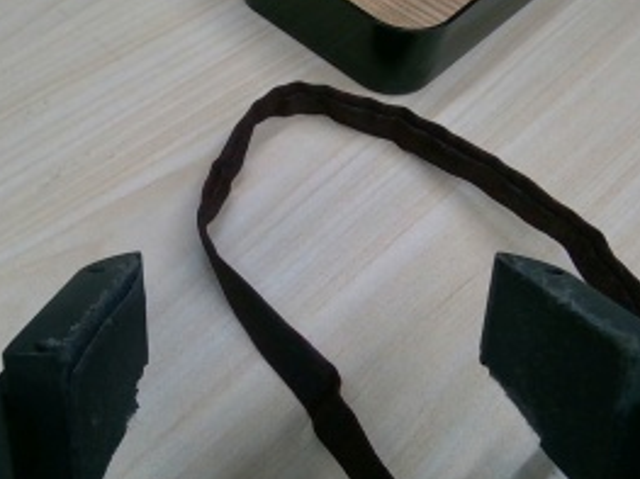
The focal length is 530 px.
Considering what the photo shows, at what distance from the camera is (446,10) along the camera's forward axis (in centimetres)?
22.1

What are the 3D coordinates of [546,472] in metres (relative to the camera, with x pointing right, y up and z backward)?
(0.060, -0.063, -0.145)

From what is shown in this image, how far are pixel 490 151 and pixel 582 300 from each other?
12.4 centimetres

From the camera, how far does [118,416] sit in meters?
0.08

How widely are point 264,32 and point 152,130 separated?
66 millimetres

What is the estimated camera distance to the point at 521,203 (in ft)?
0.61

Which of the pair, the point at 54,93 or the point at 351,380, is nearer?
the point at 351,380

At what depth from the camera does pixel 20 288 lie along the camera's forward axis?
154 millimetres

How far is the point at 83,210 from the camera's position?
0.17 meters

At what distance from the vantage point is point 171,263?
163 millimetres

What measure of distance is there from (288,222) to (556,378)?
10.7cm

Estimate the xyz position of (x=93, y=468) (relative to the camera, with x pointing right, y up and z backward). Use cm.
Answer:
(-3.3, -3.3, -7.3)

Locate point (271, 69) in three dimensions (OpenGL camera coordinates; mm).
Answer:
(-20, 67, -209)

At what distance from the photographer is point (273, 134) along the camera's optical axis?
193 mm

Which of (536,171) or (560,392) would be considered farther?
(536,171)

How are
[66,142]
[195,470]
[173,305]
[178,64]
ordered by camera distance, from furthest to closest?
[178,64], [66,142], [173,305], [195,470]

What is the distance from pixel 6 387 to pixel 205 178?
0.383 ft

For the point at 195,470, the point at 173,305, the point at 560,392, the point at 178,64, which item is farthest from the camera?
the point at 178,64

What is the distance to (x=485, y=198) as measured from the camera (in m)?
0.19

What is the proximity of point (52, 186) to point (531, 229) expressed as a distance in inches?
6.39

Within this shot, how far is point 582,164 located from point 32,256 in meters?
0.19

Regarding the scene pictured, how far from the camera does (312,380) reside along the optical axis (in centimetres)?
14.8

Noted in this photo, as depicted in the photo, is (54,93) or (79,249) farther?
(54,93)
